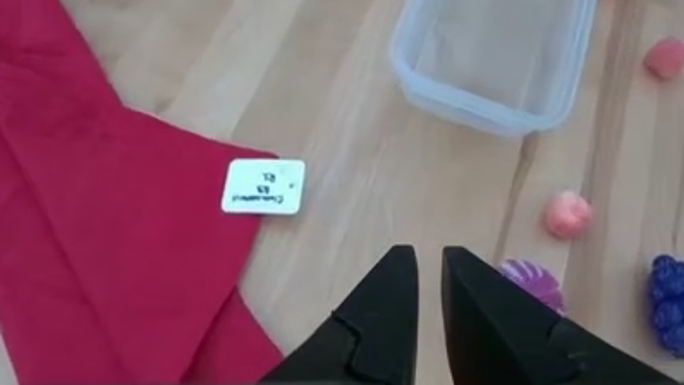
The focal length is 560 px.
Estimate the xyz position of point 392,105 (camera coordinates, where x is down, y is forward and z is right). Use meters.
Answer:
(-0.061, 0.386, 0.036)

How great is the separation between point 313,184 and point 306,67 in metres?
0.089

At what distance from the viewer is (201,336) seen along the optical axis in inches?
11.69

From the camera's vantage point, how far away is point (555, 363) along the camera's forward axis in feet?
0.201

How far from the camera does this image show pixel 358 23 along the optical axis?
1.343 ft

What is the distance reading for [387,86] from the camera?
39.1 cm

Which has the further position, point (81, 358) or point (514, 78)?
point (514, 78)

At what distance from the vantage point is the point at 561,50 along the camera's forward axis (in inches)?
16.30

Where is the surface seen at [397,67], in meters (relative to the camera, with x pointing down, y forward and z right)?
(-0.076, 0.336, 0.035)

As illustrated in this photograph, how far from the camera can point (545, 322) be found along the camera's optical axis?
72 millimetres

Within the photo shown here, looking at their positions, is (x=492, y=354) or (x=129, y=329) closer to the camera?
(x=492, y=354)

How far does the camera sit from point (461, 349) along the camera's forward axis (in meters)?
0.089

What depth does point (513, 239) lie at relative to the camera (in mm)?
355

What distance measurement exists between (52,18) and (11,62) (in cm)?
4.2

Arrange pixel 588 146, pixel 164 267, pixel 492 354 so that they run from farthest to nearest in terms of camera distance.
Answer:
pixel 588 146 → pixel 164 267 → pixel 492 354

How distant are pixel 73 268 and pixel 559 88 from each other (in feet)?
1.024

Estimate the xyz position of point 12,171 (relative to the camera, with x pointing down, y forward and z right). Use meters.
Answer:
(-0.013, 0.339, -0.192)

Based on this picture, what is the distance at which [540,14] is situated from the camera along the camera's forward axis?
0.426 metres

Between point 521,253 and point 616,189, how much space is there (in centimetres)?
8.9

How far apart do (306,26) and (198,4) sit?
7.9cm

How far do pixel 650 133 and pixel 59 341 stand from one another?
406mm

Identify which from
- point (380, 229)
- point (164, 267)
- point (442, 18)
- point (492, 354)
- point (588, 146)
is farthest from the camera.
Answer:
point (442, 18)

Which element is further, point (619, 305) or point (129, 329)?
point (619, 305)
